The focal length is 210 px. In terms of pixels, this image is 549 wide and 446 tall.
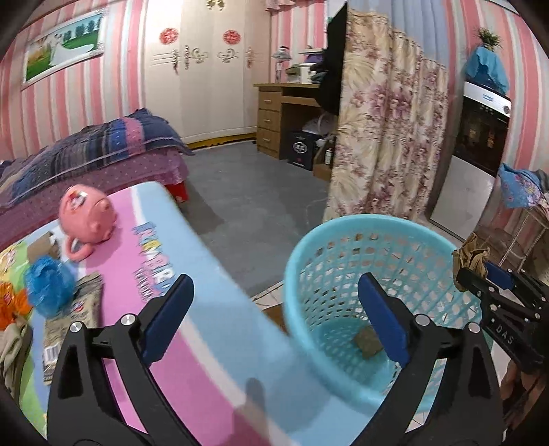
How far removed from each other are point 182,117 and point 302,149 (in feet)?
4.53

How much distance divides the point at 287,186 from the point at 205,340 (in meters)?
1.42

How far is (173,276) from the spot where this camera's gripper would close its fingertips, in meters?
0.12

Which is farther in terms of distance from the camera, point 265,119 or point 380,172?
point 265,119

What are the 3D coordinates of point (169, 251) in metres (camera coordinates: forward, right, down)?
(0.220, -0.120, 0.038)

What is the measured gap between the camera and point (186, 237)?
0.25 m

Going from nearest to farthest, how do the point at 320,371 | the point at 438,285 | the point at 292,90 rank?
the point at 320,371
the point at 438,285
the point at 292,90

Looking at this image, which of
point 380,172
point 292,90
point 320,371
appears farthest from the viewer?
point 292,90

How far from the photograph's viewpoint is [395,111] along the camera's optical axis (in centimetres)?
57.4

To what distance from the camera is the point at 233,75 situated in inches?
82.12

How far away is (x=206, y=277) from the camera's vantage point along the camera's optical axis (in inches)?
7.83

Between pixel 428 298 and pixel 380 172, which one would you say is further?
pixel 380 172

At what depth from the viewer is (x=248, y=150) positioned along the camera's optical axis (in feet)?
7.34

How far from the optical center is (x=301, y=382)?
118mm

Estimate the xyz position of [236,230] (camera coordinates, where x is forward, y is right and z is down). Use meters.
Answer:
(1.078, -0.192, 0.063)

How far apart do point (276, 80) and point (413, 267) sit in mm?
2477

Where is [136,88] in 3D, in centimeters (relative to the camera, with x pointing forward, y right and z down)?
(188.6, -176.0, -165.3)

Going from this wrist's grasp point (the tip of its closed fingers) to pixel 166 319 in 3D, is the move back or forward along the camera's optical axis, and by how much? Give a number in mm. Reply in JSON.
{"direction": "back", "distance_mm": 56}

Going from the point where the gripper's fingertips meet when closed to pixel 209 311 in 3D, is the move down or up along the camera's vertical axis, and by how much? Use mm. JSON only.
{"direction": "down", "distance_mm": 46}

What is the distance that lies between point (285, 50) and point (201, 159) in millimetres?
1391

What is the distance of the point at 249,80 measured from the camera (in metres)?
2.23

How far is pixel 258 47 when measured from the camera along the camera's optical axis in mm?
2042

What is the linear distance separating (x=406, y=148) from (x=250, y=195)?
976 millimetres

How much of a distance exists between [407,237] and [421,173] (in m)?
0.87

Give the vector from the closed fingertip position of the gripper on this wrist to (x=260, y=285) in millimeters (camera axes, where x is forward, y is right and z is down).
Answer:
(672, -55, 227)

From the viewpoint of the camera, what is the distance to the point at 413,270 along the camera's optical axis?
0.27m
